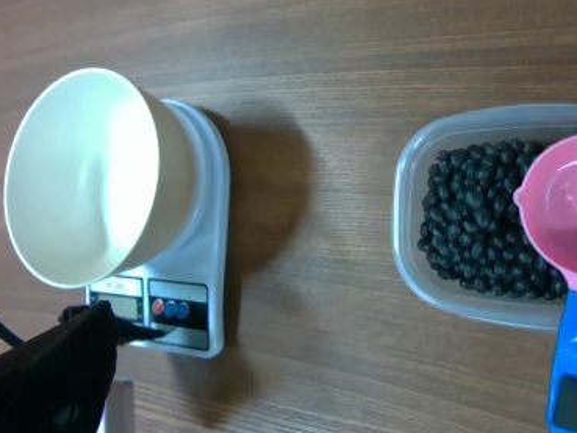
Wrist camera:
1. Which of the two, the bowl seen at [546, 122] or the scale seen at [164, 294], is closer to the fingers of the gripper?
Go with the bowl.
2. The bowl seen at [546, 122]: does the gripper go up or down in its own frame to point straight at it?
Move the gripper down.
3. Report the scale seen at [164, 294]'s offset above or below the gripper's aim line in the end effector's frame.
It's 22.0 cm down in the gripper's frame.
